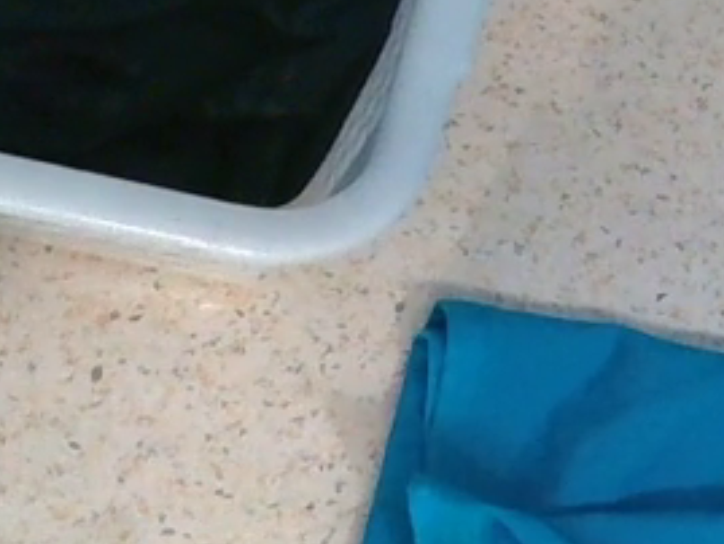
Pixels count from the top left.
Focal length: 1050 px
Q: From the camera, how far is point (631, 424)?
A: 33.0 centimeters
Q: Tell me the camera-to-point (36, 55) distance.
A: 30.4 centimeters
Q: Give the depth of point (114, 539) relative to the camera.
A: 31.2 centimeters
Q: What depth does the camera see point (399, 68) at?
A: 26.5 centimeters
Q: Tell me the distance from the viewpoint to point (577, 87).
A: 39.3 centimeters
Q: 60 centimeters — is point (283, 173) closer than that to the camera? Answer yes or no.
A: Yes
